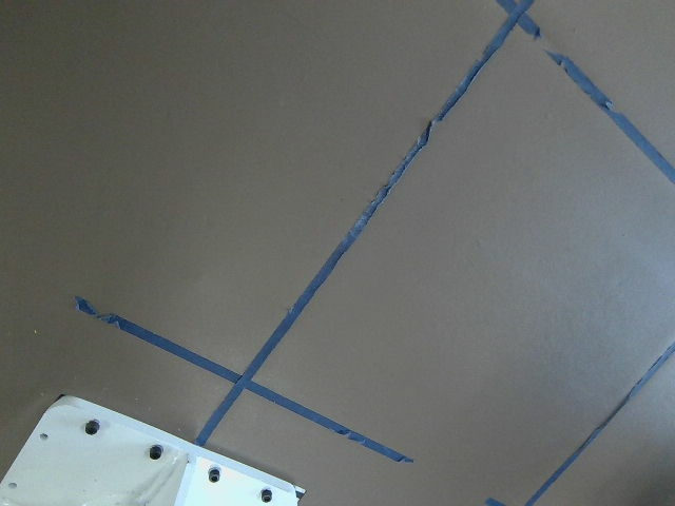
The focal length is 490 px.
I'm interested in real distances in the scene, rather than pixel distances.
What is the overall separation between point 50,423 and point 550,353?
48.0cm

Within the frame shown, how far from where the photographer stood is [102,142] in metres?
0.362

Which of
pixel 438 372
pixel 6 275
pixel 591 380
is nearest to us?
pixel 6 275

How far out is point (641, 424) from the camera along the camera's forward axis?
580 mm

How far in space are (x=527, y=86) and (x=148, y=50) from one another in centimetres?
30.2

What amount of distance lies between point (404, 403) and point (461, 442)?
9.1cm

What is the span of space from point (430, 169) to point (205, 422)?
31.0 cm

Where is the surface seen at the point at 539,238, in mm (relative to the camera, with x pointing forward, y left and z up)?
(466, -191, 16)

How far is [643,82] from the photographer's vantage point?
0.434 meters

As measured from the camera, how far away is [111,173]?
37.0cm

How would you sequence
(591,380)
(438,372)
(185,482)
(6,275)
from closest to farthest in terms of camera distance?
(6,275), (185,482), (438,372), (591,380)

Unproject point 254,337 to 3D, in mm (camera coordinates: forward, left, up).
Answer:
(441, 75, -74)

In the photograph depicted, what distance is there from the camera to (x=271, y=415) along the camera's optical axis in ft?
1.550

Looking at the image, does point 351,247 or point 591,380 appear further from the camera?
point 591,380

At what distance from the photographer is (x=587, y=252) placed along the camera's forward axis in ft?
1.582

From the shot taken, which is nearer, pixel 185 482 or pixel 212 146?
pixel 212 146

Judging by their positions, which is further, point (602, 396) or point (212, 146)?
point (602, 396)

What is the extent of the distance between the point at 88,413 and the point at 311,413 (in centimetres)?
19.9

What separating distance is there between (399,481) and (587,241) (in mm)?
319

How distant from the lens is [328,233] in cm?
42.2

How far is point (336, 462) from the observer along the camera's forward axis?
507mm

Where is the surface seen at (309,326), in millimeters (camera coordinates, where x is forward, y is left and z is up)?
(448, 26, -64)

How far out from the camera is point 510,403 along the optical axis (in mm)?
527
